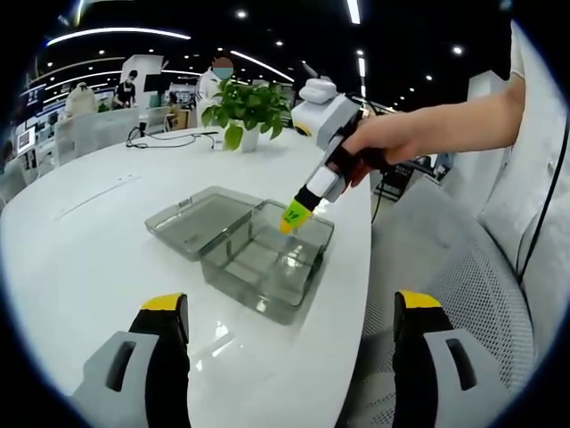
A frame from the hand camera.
Of the point at (x=189, y=152) and the point at (x=443, y=230), the camera is farther from the point at (x=189, y=152).
Measured from the camera, the box seen at (x=223, y=242) is 216 millimeters away.
Along the camera's viewing axis, the point at (x=209, y=193) is 319 millimeters out.
